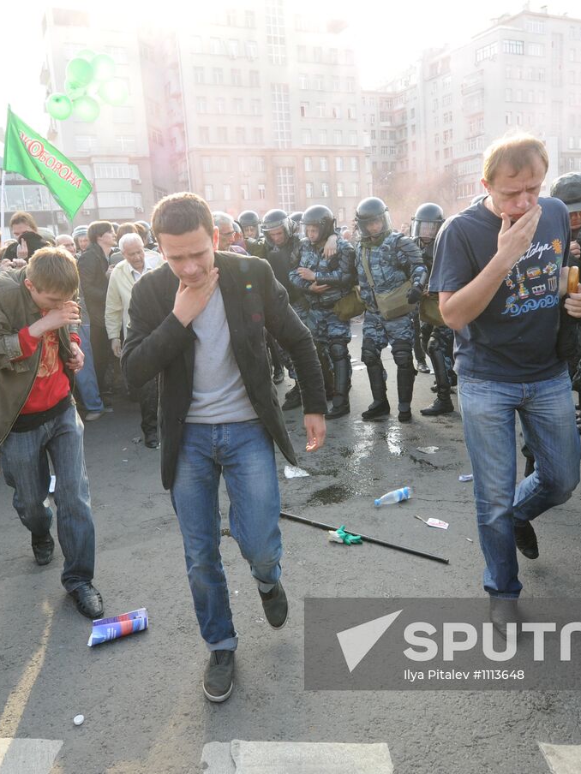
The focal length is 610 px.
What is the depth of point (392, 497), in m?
4.598
